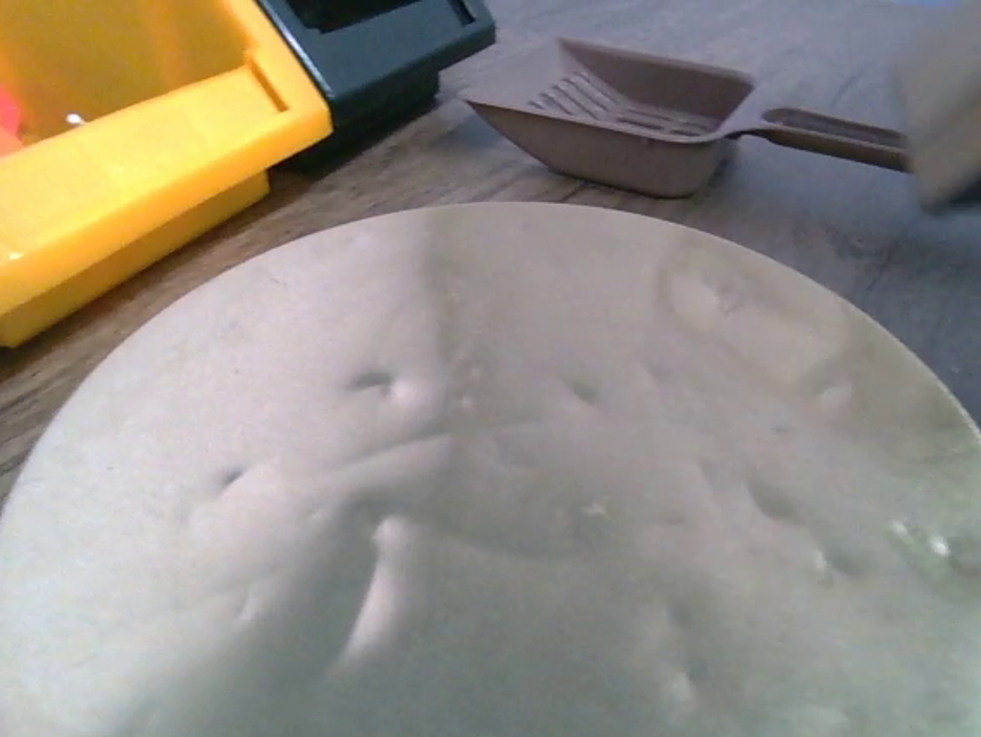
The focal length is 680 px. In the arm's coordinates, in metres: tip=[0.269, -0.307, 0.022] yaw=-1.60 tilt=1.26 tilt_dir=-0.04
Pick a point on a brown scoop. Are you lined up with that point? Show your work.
Brown scoop: pixel (624, 137)
Where the gripper would land if it went straight down: (500, 719)
Error right in the picture ≈ 0.042 m
Error up in the picture ≈ 0.185 m
Picture right, in the arm's axes = (cos(yaw), sin(yaw)) = (cos(-1.60), sin(-1.60)) = (-0.029, -1.000)
Picture up, in the arm's axes = (-sin(yaw), cos(yaw)) = (1.000, -0.029)
Move = error right × picture right + error up × picture up = 0.042 × (-0.029, -1.000) + 0.185 × (1.000, -0.029) = (0.184, -0.047) m
Target = tip + move = (0.269, -0.307) + (0.184, -0.047) = (0.453, -0.354) m
Distance to move = √(0.184² + (-0.047)²) = 0.190 m
Lined up (within 0.02 m)? 0.190 ≥ 0.02, so no
